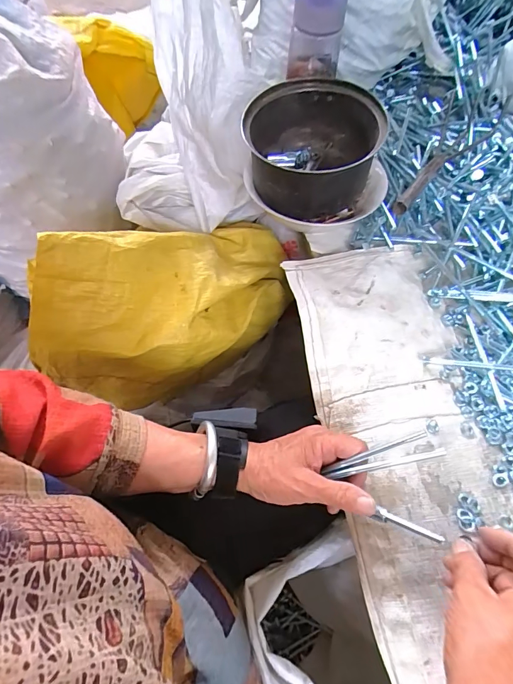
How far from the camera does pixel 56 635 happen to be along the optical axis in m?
0.182

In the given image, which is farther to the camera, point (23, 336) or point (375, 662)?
point (23, 336)

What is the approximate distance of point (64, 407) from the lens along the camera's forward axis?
1.055 feet

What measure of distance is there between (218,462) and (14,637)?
0.199 m

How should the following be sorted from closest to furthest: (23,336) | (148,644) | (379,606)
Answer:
(148,644), (379,606), (23,336)

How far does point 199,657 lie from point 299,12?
0.769 metres

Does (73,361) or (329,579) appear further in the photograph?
(329,579)

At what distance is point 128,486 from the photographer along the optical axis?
333mm

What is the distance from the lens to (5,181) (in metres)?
0.443

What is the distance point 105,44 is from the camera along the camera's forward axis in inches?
27.48

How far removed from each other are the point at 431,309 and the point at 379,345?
9.9 centimetres

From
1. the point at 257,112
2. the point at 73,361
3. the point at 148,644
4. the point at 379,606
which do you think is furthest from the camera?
the point at 257,112

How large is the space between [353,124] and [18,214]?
0.488 meters

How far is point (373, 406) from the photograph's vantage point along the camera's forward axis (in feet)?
1.313

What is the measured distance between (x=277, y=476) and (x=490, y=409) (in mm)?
249

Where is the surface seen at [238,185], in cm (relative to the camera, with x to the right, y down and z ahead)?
(-2.9, -24.8, 58.9)

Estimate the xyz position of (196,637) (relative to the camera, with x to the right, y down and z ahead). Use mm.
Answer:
(-48, 236, 306)

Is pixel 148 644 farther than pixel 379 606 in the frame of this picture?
No

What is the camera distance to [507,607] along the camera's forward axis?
251 mm

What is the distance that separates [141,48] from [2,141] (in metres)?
0.430

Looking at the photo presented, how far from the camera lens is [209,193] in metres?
0.550

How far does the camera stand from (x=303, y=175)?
16.73 inches

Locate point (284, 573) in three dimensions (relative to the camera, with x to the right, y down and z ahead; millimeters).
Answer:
(30, 248, 410)
